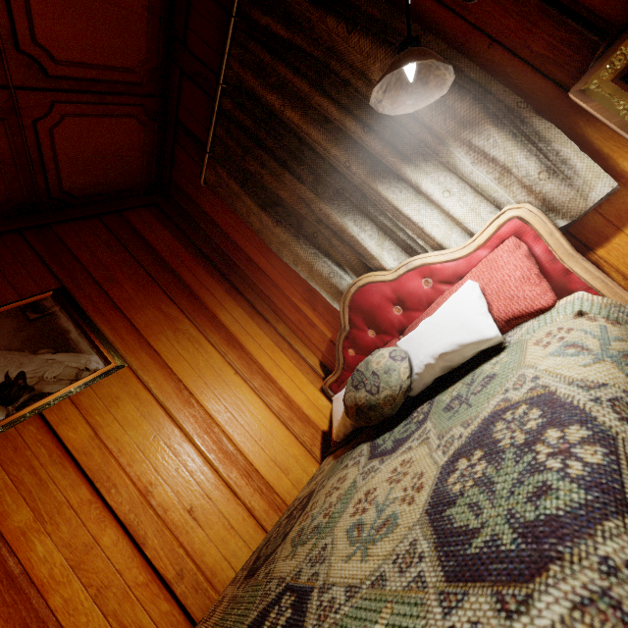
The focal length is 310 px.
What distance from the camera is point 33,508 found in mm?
1288

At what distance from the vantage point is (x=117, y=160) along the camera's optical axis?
2.21 meters

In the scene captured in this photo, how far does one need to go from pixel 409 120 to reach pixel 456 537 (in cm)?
136

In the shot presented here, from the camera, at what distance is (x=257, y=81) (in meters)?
1.57

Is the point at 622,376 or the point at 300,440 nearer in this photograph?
the point at 622,376

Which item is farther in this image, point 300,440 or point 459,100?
point 300,440

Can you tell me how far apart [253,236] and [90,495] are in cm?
168

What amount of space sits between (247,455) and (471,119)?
1.86 meters

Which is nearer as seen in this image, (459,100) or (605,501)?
(605,501)

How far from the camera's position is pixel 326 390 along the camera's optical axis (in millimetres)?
2172

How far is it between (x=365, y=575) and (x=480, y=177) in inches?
51.1

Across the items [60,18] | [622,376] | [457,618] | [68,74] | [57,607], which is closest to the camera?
[457,618]

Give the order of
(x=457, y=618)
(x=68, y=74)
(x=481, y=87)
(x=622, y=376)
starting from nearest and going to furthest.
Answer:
(x=457, y=618) < (x=622, y=376) < (x=481, y=87) < (x=68, y=74)

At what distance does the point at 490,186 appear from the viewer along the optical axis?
1.20 m

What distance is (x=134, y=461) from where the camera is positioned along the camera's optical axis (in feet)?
4.99

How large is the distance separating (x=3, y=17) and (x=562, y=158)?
235 cm

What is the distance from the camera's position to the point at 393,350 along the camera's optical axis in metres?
1.26

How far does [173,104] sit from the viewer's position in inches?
84.0

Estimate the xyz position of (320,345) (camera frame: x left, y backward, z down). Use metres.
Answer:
(-0.05, -2.29, 0.23)

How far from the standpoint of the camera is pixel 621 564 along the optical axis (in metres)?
0.34

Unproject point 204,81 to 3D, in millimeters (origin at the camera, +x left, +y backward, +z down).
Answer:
(660, -1896, -1401)

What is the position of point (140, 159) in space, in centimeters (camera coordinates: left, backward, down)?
(129, -234, -115)

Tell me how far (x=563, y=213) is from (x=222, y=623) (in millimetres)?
1745
